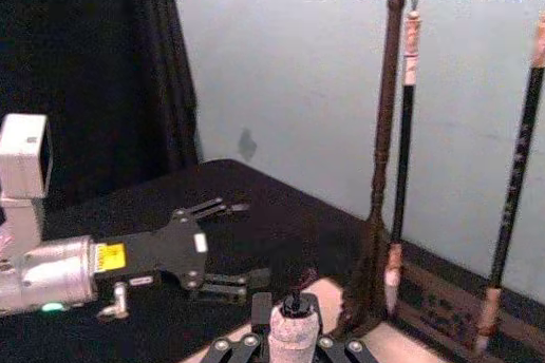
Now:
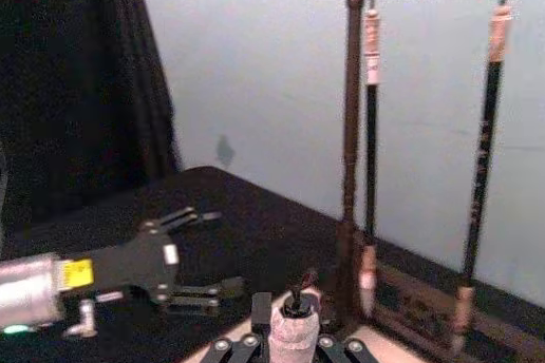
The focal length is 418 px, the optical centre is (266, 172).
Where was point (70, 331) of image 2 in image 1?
[103, 312]
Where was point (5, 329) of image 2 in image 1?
[42, 307]
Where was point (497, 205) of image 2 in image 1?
[525, 209]
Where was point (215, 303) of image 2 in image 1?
[244, 292]
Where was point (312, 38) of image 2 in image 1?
[342, 36]
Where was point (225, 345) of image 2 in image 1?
on the gripper
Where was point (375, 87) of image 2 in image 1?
[412, 87]
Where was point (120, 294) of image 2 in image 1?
[152, 279]
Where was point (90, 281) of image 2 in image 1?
[122, 264]
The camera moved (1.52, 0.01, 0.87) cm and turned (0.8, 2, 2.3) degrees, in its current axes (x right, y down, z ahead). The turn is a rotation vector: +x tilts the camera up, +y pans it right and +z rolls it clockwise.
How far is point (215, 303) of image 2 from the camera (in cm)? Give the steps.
In image 1: (244, 292)
Lens distortion: small
Without the rotation = (244, 292) rotated by (-0.8, -2, -2.3) degrees = (234, 300)
Shift in x = 234 - 215 = 19 px
Pixels from centre = 234 - 266 = -32 px
Depth = (focal length * move right - pixels from centre * move ahead) / shift = (418 * 1.52 - (-32) * 0.87) / 19 = (635.36 - (-27.84)) / 19 = 663.2 / 19 = 34.9 cm
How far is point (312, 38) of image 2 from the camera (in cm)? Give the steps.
In image 1: (342, 36)
Lens distortion: small
Without the rotation = (342, 36) rotated by (-0.8, -2, -2.3) degrees = (321, 41)
Shift in x = 321 - 312 = 9 px, too small to triangulate
Depth by eye: about 56.7 cm
